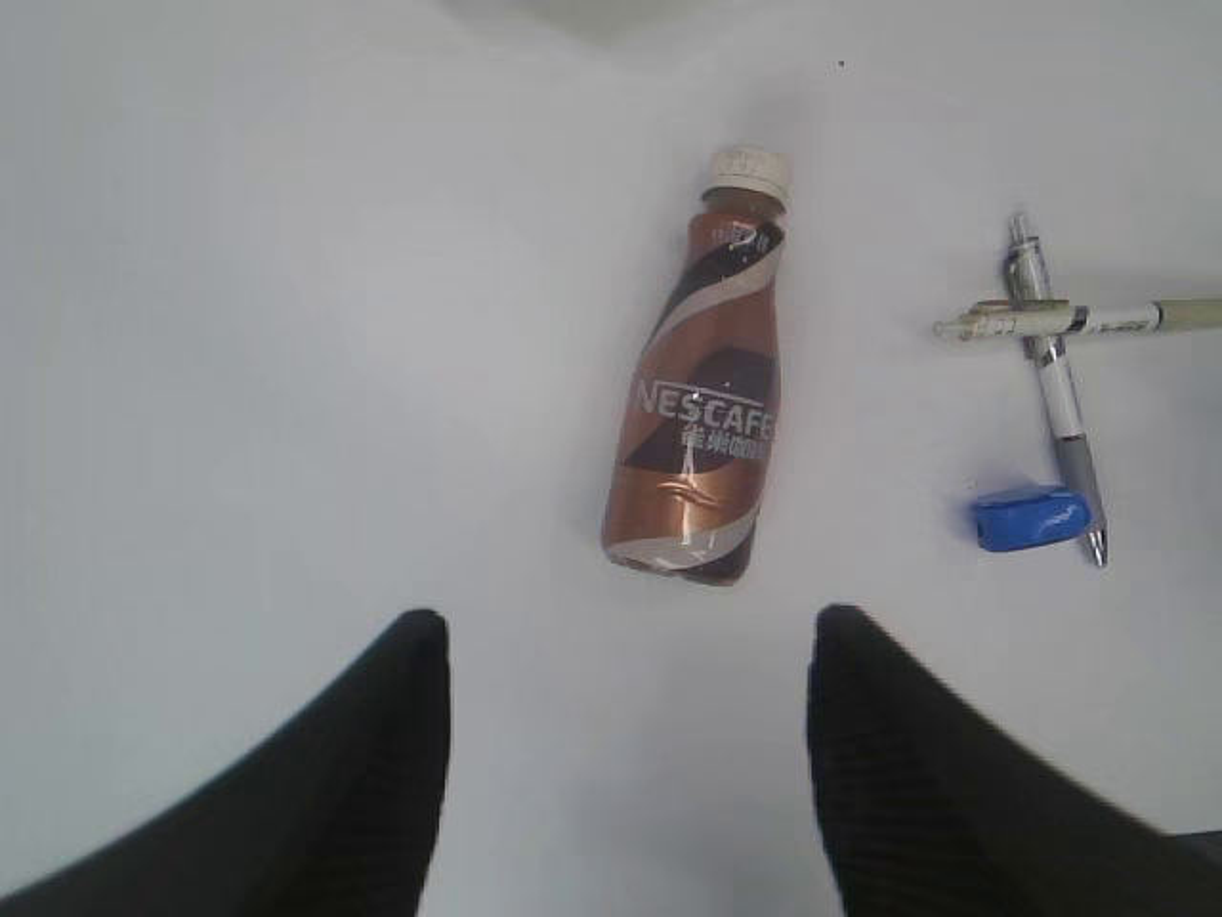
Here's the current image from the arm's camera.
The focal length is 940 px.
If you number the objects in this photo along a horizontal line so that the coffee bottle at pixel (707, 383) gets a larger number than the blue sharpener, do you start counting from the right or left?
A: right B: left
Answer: A
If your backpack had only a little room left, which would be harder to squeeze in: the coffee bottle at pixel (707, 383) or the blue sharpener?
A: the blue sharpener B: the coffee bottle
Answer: B
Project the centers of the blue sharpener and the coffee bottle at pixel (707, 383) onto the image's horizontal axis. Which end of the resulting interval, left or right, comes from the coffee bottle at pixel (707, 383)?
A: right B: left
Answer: B
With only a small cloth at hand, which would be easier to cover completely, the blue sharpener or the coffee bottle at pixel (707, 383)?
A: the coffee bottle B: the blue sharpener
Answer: B
